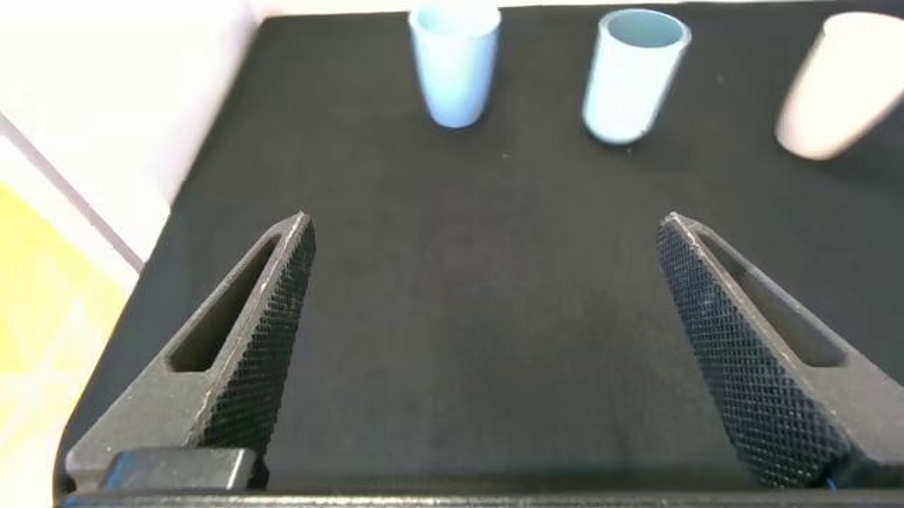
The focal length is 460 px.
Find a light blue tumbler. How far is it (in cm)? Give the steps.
Pixel: (454, 64)
Endpoints: (417, 65), (495, 62)
Size in pixels = √((495 - 417)² + (65 - 62)²) = 78 px
True size ≈ 7.1 cm
Distance = focal length · true size / size in pixels = 460 · 7.1 / 78 = 41.9 cm
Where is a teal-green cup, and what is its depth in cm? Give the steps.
Pixel: (636, 75)
Endpoints: (592, 58), (665, 91)
Size in pixels = √((665 - 592)² + (91 - 58)²) = 80 px
True size ≈ 7.0 cm
Distance = focal length · true size / size in pixels = 460 · 7.0 / 80 = 40.2 cm
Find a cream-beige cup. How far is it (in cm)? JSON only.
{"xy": [839, 85], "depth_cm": 36.3}
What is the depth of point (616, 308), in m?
0.328
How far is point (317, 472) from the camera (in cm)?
26.6
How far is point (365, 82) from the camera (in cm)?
53.9
